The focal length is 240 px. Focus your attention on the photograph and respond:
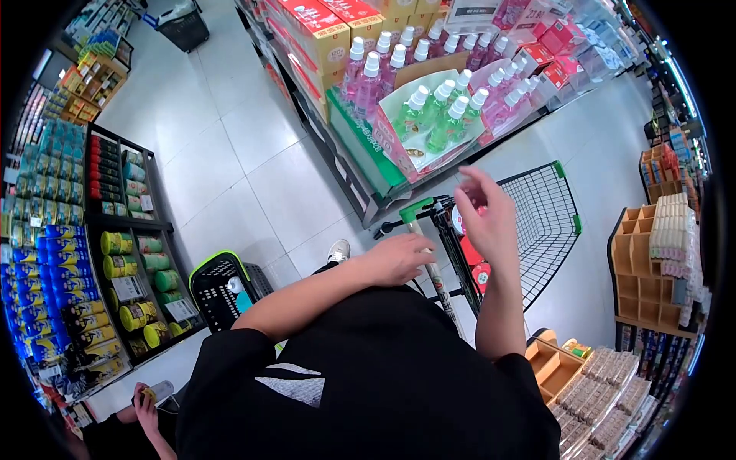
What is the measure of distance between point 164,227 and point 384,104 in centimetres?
170.8

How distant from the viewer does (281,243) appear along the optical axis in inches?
54.54

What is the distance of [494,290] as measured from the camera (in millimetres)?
302

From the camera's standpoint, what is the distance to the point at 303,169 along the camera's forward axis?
141.3 cm

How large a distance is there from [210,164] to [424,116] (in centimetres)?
160.3

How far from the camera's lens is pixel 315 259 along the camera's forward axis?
54.58 inches

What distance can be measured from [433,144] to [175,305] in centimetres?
156.9

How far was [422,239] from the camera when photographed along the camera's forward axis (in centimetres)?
42.9

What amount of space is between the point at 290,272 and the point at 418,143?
117.0 centimetres

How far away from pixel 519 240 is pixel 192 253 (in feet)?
6.619

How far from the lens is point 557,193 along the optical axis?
0.769m

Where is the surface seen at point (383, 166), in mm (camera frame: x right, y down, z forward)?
(49, -126, 438)

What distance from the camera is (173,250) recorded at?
49.63 inches

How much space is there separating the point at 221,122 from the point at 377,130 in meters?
1.567

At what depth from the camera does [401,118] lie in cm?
37.4

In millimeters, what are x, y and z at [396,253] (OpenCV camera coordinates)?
(64, 35, 397)

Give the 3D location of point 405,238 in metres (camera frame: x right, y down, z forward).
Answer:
(0.085, 0.011, 0.420)

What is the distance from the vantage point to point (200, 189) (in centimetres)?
139.8
